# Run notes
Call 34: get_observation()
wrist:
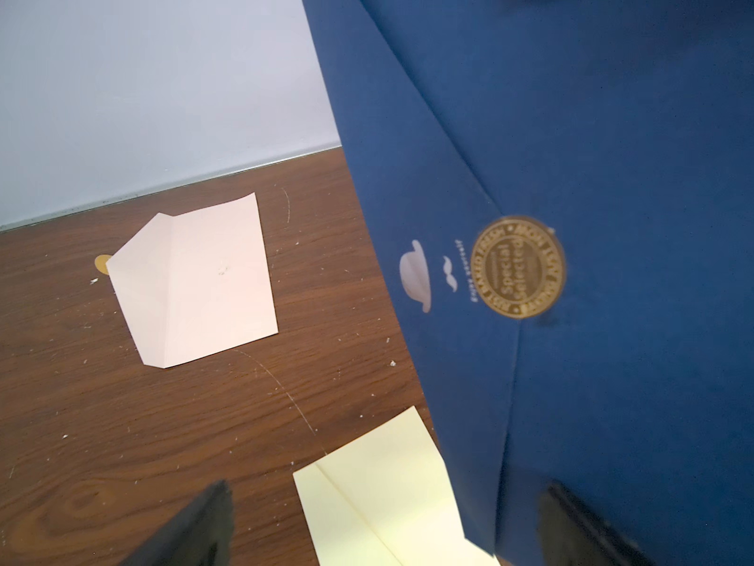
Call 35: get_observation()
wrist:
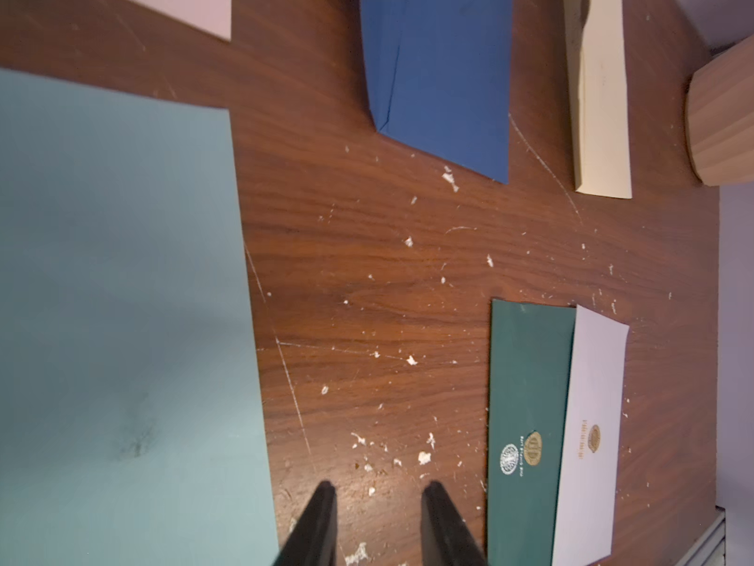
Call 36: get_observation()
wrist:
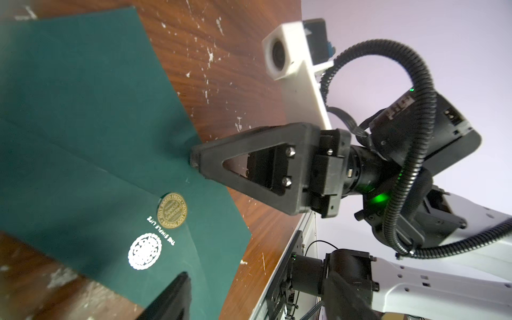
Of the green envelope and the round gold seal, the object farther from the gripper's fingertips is the green envelope.
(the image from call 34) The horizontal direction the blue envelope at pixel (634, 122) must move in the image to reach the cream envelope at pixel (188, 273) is left.
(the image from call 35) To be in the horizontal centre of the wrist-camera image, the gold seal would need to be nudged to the left.
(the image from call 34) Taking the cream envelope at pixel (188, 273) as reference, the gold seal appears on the right side in the photo.
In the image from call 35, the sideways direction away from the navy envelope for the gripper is left.
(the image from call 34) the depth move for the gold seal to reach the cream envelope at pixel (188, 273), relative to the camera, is farther
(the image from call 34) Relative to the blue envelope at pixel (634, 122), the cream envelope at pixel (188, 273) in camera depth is farther.
